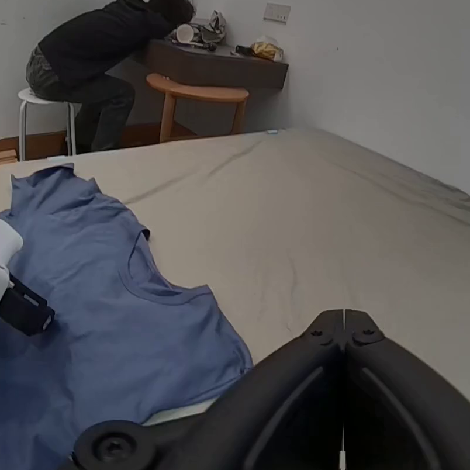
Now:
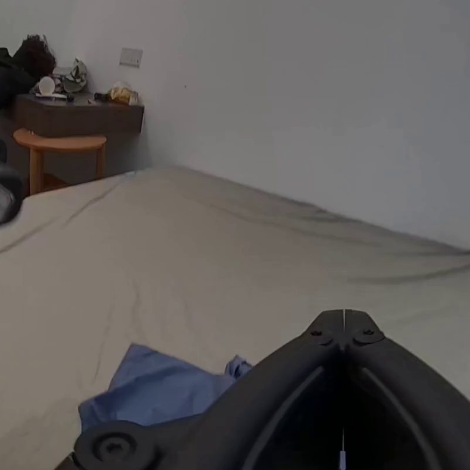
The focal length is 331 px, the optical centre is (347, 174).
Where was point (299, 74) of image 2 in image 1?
[466, 50]
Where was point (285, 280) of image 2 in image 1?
[449, 276]
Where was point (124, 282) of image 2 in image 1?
[277, 255]
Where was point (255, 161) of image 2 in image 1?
[406, 135]
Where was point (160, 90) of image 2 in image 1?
[305, 50]
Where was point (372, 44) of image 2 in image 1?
out of view
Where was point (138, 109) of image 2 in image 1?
[282, 66]
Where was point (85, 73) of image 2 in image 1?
[224, 26]
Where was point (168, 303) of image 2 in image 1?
[329, 288]
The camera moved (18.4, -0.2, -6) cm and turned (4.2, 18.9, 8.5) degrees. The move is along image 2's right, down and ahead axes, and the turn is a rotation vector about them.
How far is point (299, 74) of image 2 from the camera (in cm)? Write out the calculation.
Match in image 1: (466, 50)
Lens distortion: too large to triangulate
Estimated depth ~ 136.0 cm
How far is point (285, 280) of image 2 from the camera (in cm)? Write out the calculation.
Match in image 1: (449, 276)
Lens distortion: too large to triangulate
Estimated depth ~ 80.4 cm
